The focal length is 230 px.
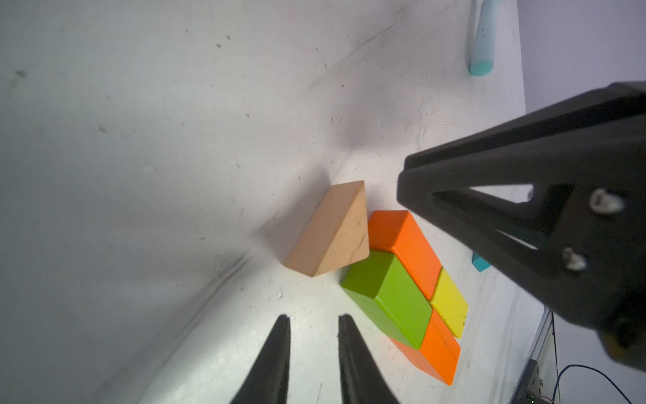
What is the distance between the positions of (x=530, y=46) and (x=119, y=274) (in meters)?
0.801

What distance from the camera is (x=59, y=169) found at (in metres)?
0.077

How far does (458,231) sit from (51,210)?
15.4cm

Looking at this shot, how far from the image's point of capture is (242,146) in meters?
0.115

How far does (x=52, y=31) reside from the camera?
7.7 centimetres

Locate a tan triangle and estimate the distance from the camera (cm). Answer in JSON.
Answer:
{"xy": [329, 230], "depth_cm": 11.8}

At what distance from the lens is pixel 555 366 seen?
56.8cm

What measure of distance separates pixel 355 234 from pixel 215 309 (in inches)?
2.96

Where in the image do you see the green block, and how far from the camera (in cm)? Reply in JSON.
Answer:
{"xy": [388, 293], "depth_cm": 13.4}

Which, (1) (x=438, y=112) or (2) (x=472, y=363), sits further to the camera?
(2) (x=472, y=363)

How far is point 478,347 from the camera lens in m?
0.287

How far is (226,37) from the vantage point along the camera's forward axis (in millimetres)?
112

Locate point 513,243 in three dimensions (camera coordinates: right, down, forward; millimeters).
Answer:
(82, 17, 95)

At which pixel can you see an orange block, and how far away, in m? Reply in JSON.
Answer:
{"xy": [405, 245], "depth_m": 0.147}

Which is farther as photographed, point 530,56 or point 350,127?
point 530,56

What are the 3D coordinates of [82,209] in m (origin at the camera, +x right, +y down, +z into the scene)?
(-0.083, 0.003, 0.080)

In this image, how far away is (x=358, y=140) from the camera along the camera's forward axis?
16.7 centimetres

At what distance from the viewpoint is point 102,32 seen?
0.085 meters

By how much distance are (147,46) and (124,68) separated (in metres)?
0.013
